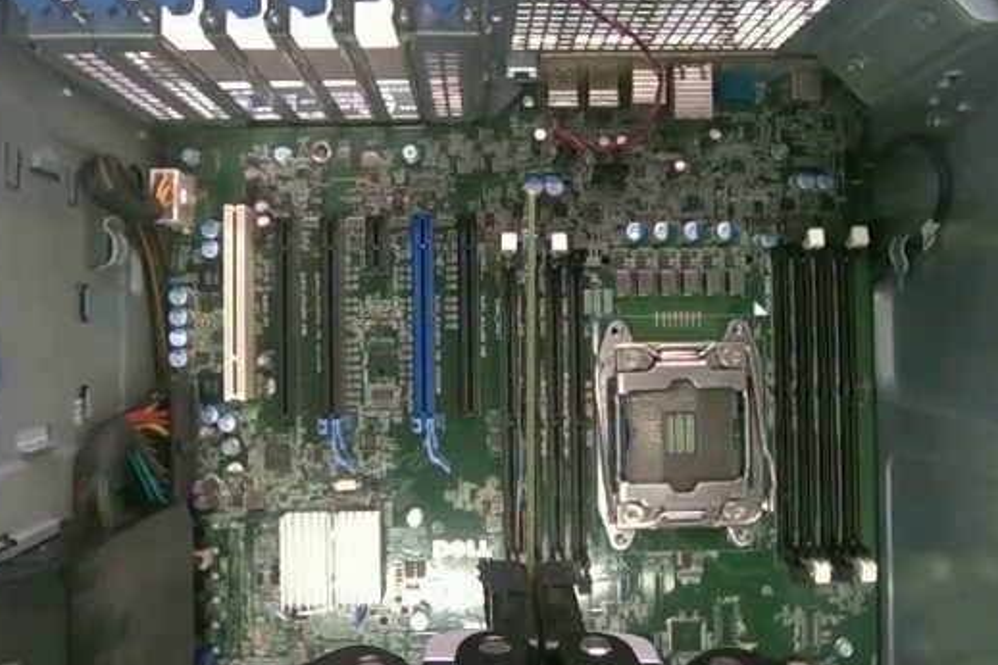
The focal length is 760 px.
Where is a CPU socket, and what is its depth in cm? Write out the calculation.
Location: (683, 454)
Endpoints: (681, 342), (687, 525)
Size in pixels = √((687 - 681)² + (525 - 342)²) = 183 px
True size ≈ 8.3 cm
Depth = focal length × true size / size in pixels = 760 × 8.3 / 183 = 34.5 cm
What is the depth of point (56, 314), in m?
0.267
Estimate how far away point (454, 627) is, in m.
0.341
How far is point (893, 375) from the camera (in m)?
0.339
